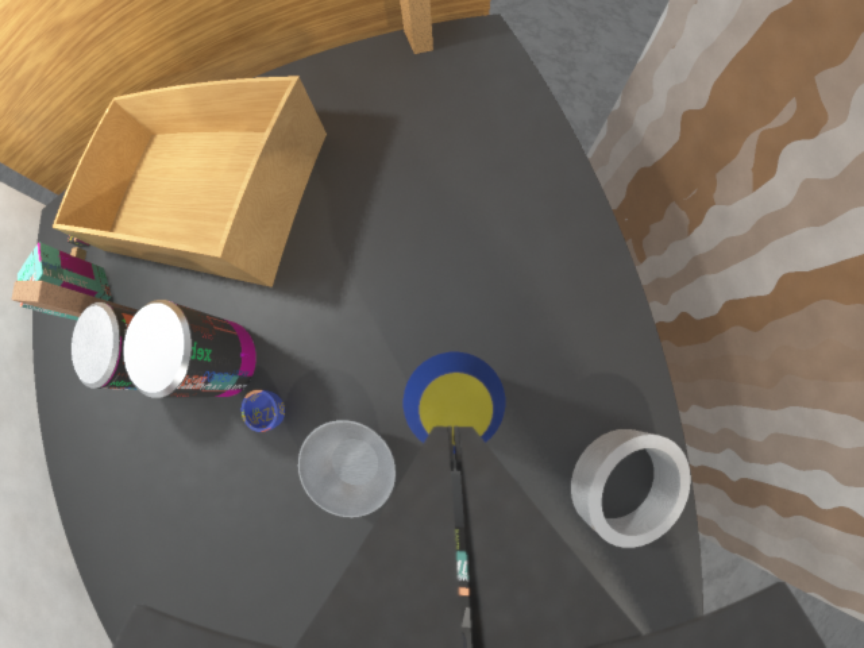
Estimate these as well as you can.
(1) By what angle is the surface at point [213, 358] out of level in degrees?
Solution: 90°.
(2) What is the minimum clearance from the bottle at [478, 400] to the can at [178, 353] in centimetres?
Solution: 15.6 centimetres.
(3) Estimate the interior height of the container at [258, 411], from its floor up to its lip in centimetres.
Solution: 1.5 centimetres.
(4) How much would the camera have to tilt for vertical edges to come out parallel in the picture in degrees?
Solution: 81°.
